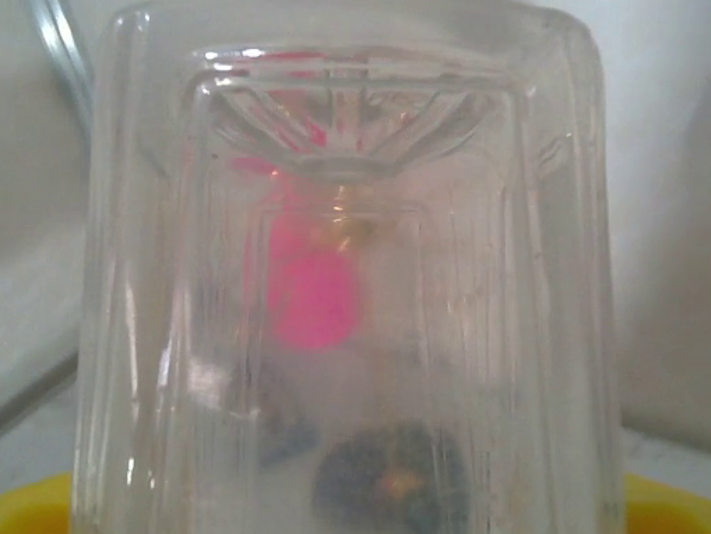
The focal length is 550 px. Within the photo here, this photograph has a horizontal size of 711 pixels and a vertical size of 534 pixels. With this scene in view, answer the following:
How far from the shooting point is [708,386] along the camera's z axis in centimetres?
47.9

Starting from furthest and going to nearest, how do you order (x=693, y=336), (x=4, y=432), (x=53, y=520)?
1. (x=4, y=432)
2. (x=693, y=336)
3. (x=53, y=520)

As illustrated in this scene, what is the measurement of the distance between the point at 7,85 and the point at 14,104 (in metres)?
0.022

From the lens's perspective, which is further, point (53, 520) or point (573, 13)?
point (573, 13)

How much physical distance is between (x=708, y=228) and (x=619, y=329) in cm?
12.5

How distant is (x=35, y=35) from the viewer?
66.9 cm

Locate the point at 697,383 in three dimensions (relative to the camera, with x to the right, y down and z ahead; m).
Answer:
(0.301, 0.103, 0.483)

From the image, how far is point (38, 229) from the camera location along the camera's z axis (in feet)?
2.370

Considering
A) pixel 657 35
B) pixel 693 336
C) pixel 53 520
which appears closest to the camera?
pixel 53 520

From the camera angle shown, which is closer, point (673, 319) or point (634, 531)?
point (634, 531)

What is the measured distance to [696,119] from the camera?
373mm

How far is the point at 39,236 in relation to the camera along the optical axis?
0.724 metres

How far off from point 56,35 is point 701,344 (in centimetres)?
78.3

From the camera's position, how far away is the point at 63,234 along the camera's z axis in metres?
0.751

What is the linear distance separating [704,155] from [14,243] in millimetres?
755

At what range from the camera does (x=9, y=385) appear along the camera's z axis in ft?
2.395

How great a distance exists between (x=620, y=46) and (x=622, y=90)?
3.0 centimetres

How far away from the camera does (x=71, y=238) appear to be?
2.508ft

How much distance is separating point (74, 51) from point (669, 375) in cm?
76.5

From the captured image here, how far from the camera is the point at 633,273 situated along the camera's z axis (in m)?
0.459

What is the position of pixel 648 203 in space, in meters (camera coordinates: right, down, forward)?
(0.225, -0.049, 0.420)

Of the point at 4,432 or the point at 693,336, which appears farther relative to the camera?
the point at 4,432

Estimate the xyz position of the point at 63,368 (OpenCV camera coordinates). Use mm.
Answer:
(-423, 147, 788)
